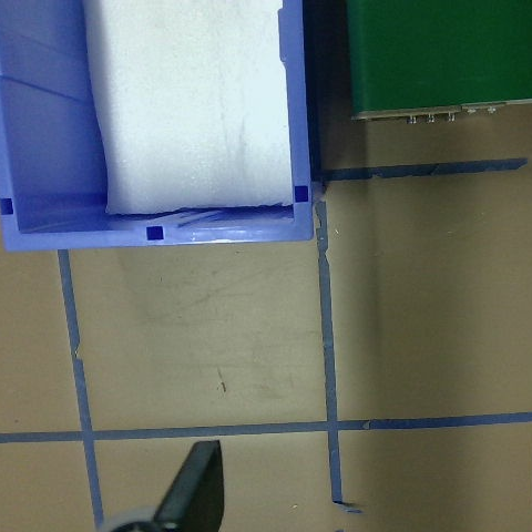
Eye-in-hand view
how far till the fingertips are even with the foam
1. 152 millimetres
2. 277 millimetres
2.
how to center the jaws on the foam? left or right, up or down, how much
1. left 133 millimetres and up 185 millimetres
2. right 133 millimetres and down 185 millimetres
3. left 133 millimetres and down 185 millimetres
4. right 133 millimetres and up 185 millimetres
1.
